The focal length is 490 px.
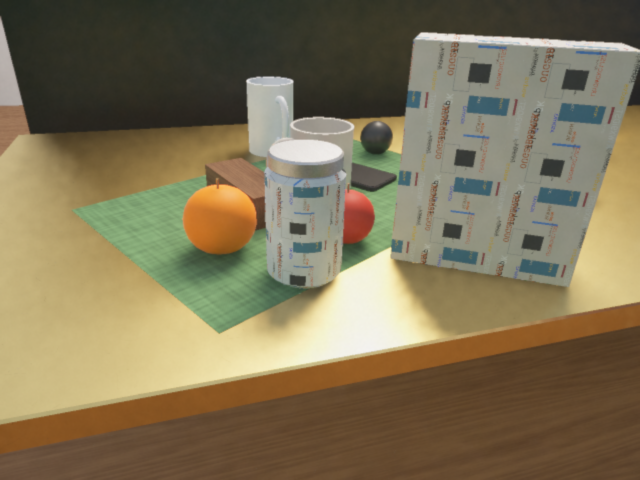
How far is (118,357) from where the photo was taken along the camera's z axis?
36.4cm

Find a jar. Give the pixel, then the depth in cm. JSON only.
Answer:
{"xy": [304, 212], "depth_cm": 40.9}

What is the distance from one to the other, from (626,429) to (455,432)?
0.393 meters

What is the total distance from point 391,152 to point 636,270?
42.2 centimetres

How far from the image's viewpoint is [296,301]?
43.4 centimetres

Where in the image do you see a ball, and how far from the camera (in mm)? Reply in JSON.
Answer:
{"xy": [376, 137], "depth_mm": 776}

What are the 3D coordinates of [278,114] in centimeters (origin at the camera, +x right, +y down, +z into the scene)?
(-6.4, -19.4, 75.6)

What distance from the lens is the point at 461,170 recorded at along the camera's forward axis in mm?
444

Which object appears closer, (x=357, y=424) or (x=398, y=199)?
(x=398, y=199)

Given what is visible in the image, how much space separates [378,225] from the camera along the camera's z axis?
57.4 cm

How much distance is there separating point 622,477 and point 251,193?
0.985 meters

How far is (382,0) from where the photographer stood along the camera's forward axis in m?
1.043

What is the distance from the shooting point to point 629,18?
1.239 m

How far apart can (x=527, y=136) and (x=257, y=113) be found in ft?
1.475

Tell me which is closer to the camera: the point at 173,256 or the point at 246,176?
the point at 173,256

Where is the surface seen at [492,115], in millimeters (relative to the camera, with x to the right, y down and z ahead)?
(147, -106, 416)

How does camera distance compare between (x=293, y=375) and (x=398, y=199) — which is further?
(x=398, y=199)

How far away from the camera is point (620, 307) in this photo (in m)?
0.442

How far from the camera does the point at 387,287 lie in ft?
1.503
